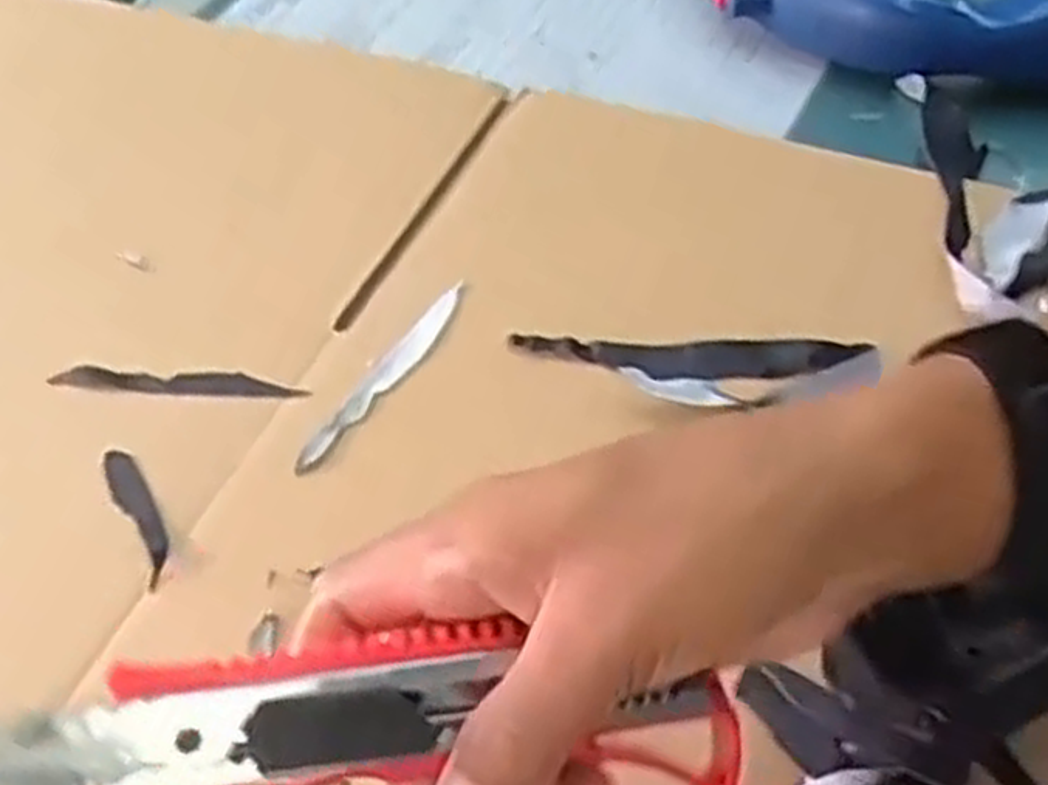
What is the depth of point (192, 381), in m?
0.429
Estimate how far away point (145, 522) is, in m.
0.392
